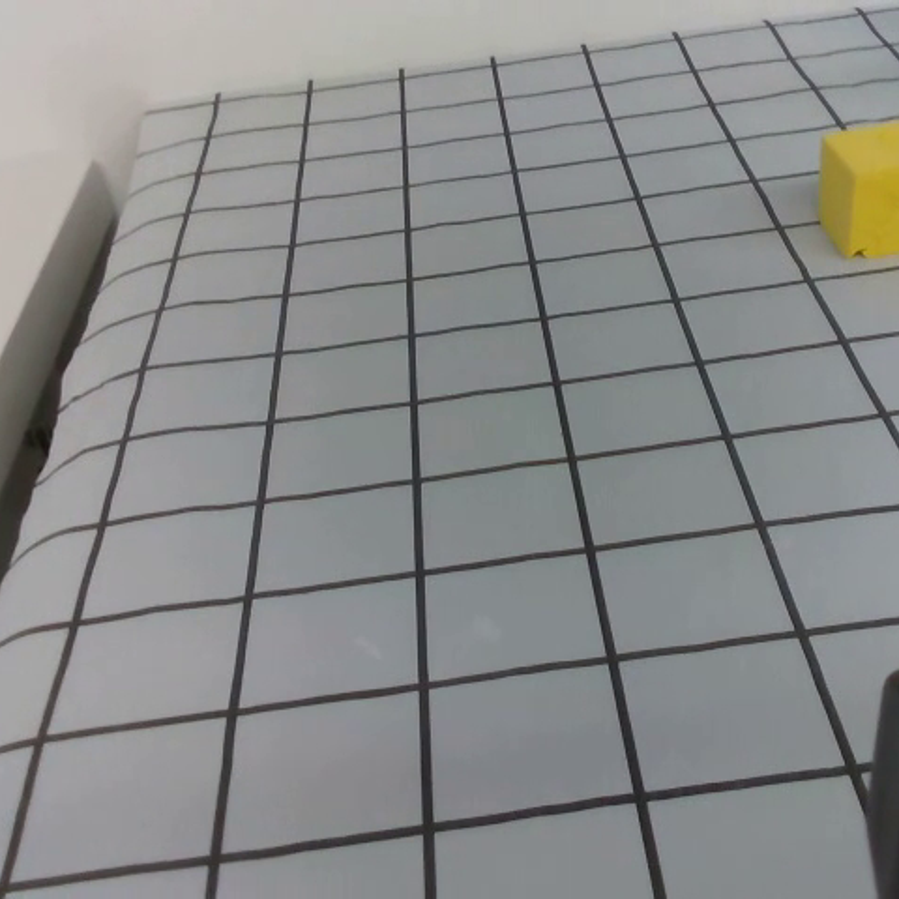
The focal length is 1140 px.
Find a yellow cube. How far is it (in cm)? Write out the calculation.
Location: (884, 184)
Endpoints: (884, 124), (884, 255)
Apparent size = 255 − 124 = 131 px
Physical size ≈ 5.0 cm
Distance from the camera = focal length × physical size ÷ apparent size = 1140 × 5.0 ÷ 131 = 43.5 cm
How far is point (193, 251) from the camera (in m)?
0.506
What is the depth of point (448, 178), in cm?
53.8
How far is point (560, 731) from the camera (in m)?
0.290
